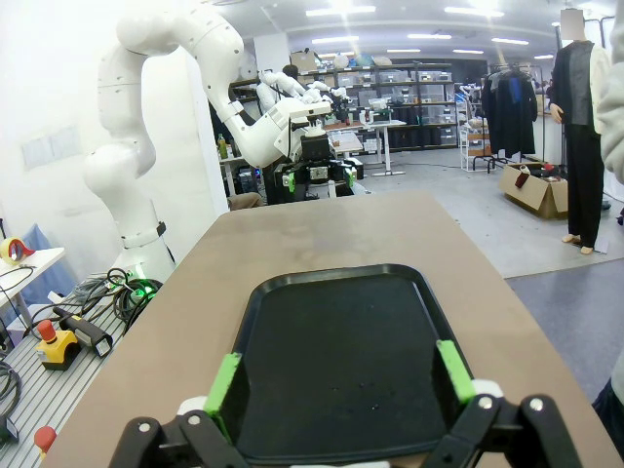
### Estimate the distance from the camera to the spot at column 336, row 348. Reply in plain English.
It's 39.6 cm away.

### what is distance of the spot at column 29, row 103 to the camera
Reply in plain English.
It's 173.6 cm away.

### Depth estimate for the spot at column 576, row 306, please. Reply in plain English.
It's roughly 160.1 cm from the lens.

